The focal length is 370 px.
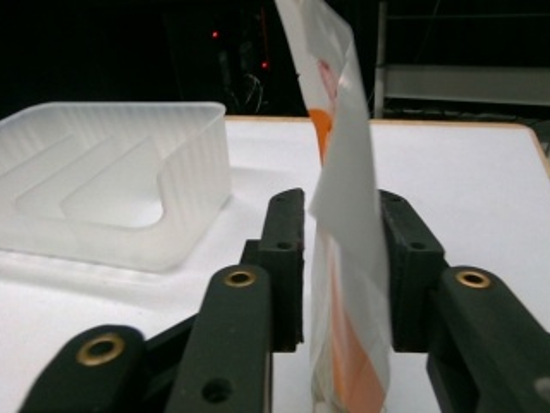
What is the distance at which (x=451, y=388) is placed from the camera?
0.212 ft

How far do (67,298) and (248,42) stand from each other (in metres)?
1.92

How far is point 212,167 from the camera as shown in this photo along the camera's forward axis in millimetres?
336

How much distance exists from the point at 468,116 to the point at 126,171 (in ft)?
6.12

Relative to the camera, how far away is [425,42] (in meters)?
1.55

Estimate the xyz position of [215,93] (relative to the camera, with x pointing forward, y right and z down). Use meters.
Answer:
(1.696, -0.261, -0.505)

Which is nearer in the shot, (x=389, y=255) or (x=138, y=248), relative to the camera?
(x=389, y=255)

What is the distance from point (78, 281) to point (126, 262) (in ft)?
0.15

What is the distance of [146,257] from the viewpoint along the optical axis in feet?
0.97

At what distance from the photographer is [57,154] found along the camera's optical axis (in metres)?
0.41

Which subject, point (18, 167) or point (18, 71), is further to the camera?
point (18, 71)

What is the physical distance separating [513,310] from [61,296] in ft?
1.07

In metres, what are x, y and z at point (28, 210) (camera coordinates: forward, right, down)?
(0.322, -0.203, 0.004)

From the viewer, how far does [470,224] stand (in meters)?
0.30

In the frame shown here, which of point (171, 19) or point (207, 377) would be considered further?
point (171, 19)

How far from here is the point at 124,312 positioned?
0.28 meters

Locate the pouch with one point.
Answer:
(342, 214)

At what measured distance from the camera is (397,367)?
0.21 metres
